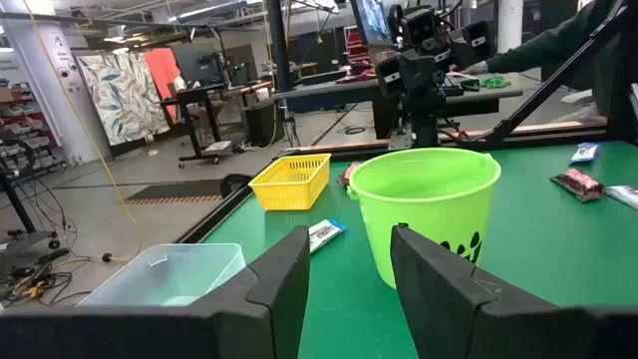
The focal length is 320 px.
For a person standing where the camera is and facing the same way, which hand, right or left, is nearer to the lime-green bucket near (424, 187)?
Right.
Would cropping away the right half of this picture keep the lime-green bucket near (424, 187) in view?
No.
